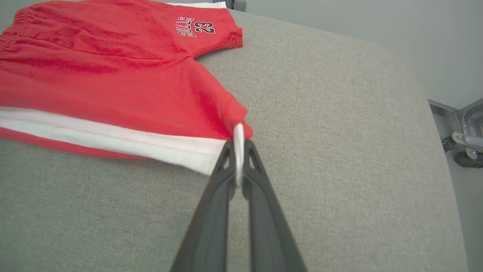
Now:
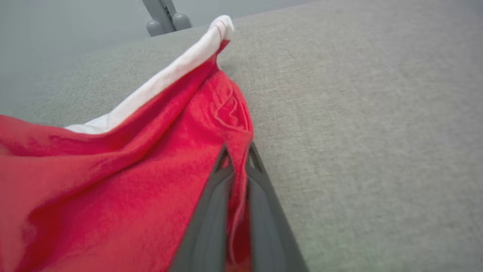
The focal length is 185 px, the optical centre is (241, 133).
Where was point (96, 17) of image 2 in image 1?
out of view
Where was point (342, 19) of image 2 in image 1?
[339, 48]
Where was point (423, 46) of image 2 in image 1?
[369, 75]
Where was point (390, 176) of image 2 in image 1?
[323, 112]
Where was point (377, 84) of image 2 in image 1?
[338, 81]
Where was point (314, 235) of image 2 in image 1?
[286, 117]
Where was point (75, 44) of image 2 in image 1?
out of view
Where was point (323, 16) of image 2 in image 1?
[331, 42]
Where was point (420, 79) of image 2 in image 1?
[358, 87]
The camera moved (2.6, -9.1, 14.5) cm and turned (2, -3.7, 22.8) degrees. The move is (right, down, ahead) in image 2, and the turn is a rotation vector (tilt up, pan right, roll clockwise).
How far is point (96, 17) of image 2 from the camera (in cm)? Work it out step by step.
Same point in image 1: out of view, so can't triangulate
Estimated depth ≈ 41.8 cm
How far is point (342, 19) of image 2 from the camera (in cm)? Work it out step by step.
Same point in image 1: (339, 48)
Lens distortion: small
Without the rotation = (339, 48) rotated by (-2, 3.7, -22.8) degrees = (312, 19)
Shift in x = 312 − 342 = -30 px
Pixels from centre = 312 − 241 = 71 px
Depth = (focal length × move right − pixels from centre × move ahead) ÷ shift = (185 × 2.6 − 71 × 14.5) ÷ (-30) = (481 − 1029.5) ÷ (-30) = -548.5 ÷ (-30) = 18.3 cm
